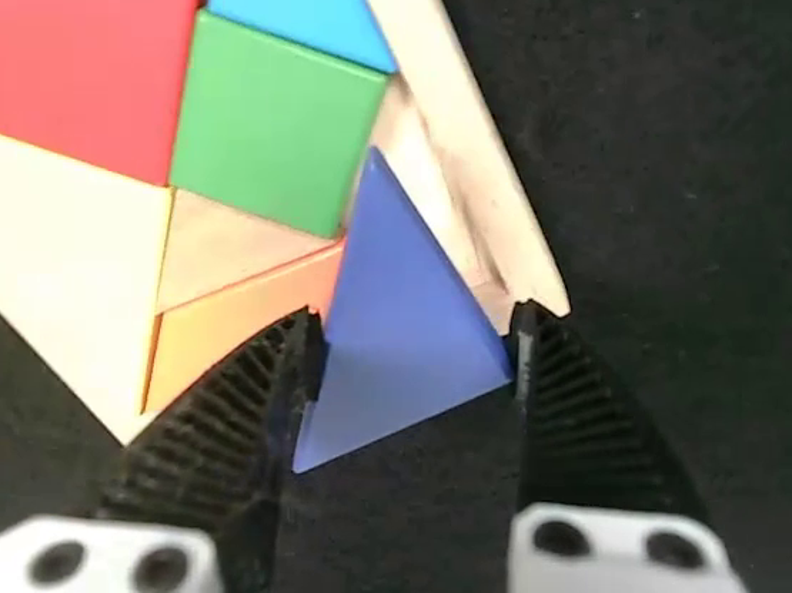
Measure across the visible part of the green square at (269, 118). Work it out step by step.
True size ≈ 3.5 cm
Edges: (239, 208), (295, 43)
Size in the image = √((295 − 239)² + (208 − 43)²) = 174 px
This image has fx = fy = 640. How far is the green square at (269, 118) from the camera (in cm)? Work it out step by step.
Depth = focal length × true size / size in the image = 640 × 3.5 / 174 = 12.9 cm
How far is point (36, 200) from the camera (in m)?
0.139
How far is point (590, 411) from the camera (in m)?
0.098
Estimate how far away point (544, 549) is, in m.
0.077
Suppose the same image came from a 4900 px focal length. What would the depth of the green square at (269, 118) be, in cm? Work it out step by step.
Depth = focal length × true size / size in the image = 4900 × 3.5 / 174 = 98.6 cm
